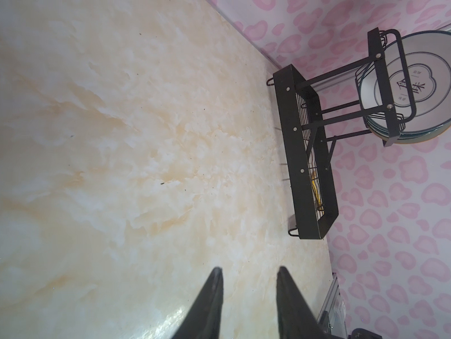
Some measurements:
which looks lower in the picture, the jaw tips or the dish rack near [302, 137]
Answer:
the jaw tips
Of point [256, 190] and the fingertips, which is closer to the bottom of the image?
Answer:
the fingertips
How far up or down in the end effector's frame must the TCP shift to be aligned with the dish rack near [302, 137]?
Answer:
down: 4.9 centimeters
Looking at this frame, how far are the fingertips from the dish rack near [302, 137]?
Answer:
39.3 centimeters
